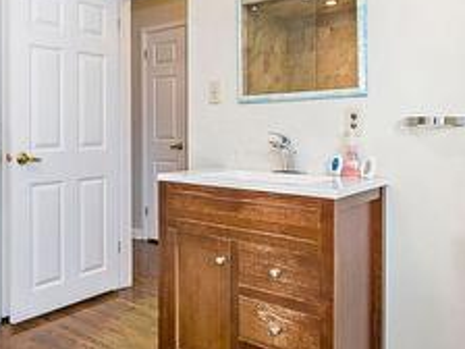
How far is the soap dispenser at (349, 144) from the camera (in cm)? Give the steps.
Edges: (351, 110), (351, 178)
True size ~ 26.2 cm
Apparent size = 178 - 110 = 68 px
Focal length ~ 480 px
Distance = focal length * true size / apparent size = 480 * 26.2 / 68 = 184.9 cm
